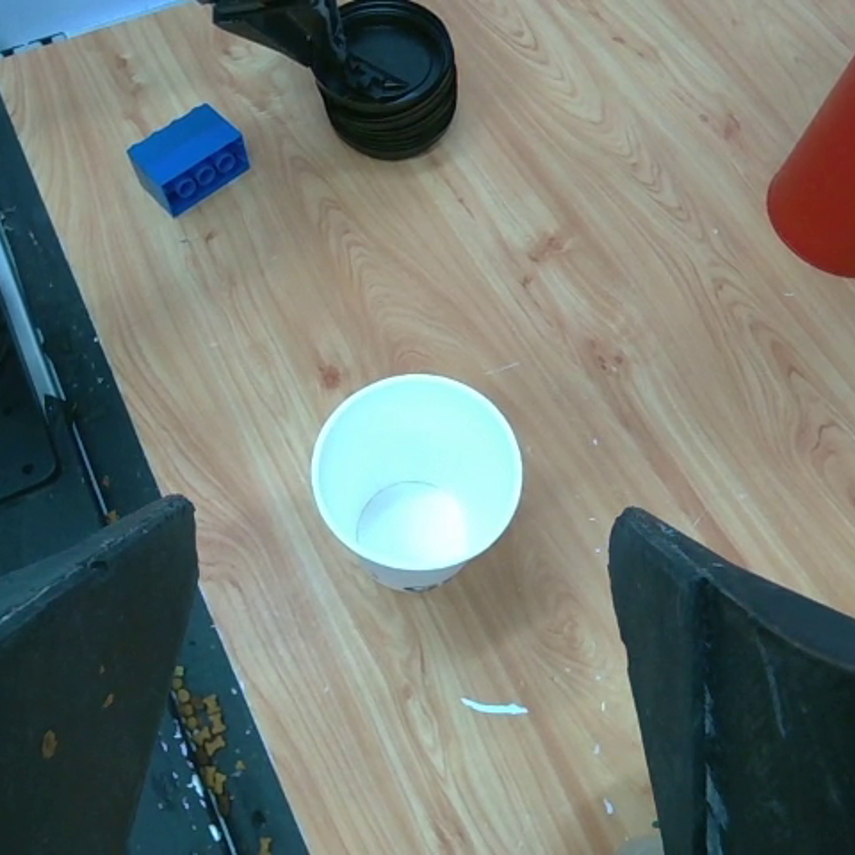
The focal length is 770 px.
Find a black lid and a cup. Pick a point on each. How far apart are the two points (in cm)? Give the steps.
Black lid: at (390, 97), depth ≈ 48.7 cm
Cup: at (415, 467), depth ≈ 41.3 cm
Difference in the image plane ≈ 23.3 cm
Depth difference = 48.7 − 41.3 = 7.4 cm
Total distance = √(difference in the image plane² + depth difference²) = √(23.3² + 7.4²) = 24.4 cm
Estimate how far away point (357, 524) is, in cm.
40.7
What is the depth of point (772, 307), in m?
0.50
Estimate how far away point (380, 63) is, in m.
0.50
